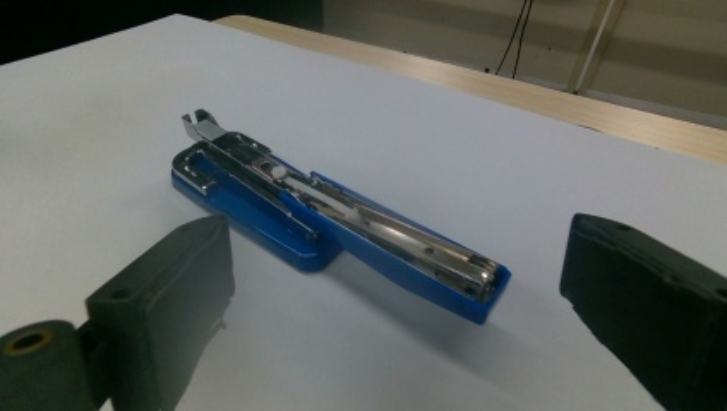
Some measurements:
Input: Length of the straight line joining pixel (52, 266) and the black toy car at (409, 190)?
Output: Not found.
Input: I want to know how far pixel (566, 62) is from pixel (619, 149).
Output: Approx. 1.179m.
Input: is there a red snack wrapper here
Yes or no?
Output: No.
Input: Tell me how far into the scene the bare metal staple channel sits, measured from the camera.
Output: Approx. 0.183m.
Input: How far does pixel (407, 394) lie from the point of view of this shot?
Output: Approx. 0.147m.
